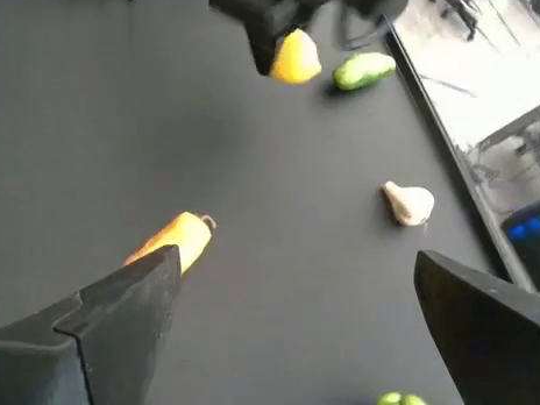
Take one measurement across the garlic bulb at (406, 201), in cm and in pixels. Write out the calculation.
Real size: about 4.5 cm
Edge pixels: (402, 223), (409, 188)
Size in pixels = sqrt((409 - 402)^2 + (223 - 188)^2) = 36 px
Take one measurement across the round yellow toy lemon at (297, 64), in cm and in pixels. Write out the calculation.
Real size: about 4.7 cm
Edge pixels: (288, 83), (310, 39)
Size in pixels = sqrt((310 - 288)^2 + (83 - 39)^2) = 49 px
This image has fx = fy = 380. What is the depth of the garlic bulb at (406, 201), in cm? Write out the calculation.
Distance from the camera = focal length * real size / size in pixels = 380 * 4.5 / 36 = 47.5 cm
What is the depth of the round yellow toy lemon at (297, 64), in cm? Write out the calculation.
Distance from the camera = focal length * real size / size in pixels = 380 * 4.7 / 49 = 36.4 cm
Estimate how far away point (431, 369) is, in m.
0.39
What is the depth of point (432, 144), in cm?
61.5
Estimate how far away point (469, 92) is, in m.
3.21
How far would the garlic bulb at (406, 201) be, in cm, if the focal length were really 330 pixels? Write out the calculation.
Distance from the camera = focal length * real size / size in pixels = 330 * 4.5 / 36 = 41.2 cm
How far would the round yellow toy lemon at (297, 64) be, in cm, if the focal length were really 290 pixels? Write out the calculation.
Distance from the camera = focal length * real size / size in pixels = 290 * 4.7 / 49 = 27.8 cm
